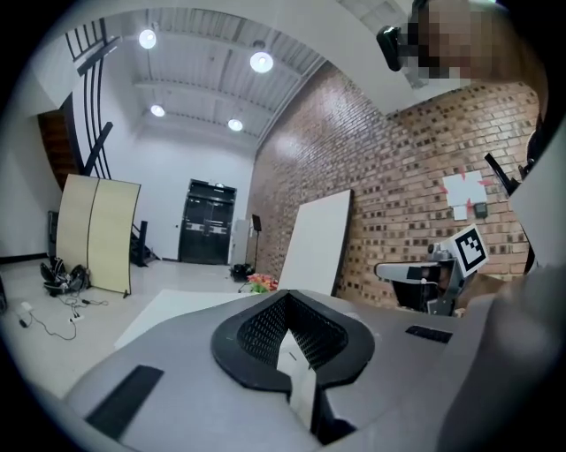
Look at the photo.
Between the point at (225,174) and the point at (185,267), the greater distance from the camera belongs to the point at (225,174).
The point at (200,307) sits 0.6 m from the camera.
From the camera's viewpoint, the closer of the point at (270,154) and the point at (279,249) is the point at (279,249).
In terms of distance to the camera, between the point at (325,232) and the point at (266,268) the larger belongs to the point at (266,268).
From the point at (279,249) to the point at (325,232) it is 1.3 m.
